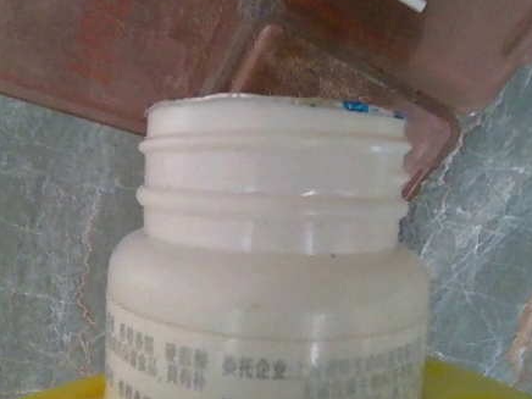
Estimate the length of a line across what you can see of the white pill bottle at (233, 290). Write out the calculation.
Actual size ≈ 4.4 cm
Opposite edges: (107, 290), (428, 290)
Apparent size = 428 - 107 = 321 px
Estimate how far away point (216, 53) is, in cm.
7.8
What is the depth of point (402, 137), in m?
0.064
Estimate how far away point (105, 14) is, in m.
0.069
